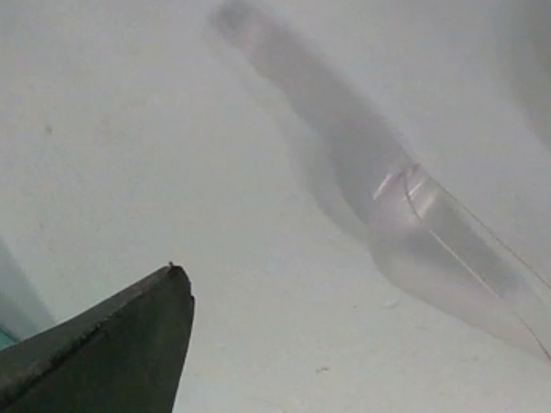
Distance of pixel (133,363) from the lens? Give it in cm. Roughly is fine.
Around 12 centimetres.
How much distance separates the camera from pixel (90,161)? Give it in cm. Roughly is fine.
Around 41 centimetres.
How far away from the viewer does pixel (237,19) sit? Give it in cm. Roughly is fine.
Around 37 centimetres.
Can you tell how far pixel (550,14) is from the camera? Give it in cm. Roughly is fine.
Around 32 centimetres.
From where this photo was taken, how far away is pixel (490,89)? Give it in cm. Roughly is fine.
Around 33 centimetres.
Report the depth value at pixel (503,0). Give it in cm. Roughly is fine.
Around 32 centimetres.
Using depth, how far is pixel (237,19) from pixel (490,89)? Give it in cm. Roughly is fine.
Around 14 centimetres.
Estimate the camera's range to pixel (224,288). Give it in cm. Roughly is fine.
Around 39 centimetres.
